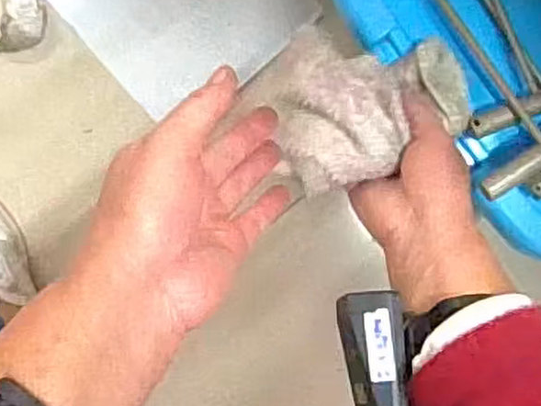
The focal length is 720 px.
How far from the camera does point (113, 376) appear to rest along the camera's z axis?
276 mm

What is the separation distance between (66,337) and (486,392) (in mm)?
196

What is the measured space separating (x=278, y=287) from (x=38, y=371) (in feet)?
1.622

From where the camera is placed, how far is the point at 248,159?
396mm

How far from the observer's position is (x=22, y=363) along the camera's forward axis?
266 mm

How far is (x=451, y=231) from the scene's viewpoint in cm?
40.6

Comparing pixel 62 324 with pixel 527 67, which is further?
pixel 527 67

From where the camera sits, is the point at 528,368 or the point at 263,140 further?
the point at 263,140

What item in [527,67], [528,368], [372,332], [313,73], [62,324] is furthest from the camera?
[527,67]

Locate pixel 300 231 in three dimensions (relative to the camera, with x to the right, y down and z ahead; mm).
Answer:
(31, 30, 740)

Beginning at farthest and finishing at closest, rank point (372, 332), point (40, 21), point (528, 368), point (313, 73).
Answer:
point (40, 21) > point (313, 73) > point (372, 332) > point (528, 368)

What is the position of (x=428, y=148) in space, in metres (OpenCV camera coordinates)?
(0.097, -0.034, 0.437)

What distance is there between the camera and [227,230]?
35.5 cm

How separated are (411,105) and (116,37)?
0.387 metres

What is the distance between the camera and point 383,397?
37.0cm

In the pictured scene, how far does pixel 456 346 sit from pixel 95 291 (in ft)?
0.600

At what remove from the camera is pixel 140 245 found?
11.17 inches

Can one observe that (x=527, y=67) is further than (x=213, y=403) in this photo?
No

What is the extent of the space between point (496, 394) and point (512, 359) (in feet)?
0.062

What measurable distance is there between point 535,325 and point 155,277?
0.193 m

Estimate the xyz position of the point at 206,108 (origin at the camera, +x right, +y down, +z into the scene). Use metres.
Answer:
(-0.028, -0.041, 0.317)

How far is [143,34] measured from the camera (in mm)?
749

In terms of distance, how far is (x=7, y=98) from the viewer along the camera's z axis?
750 millimetres
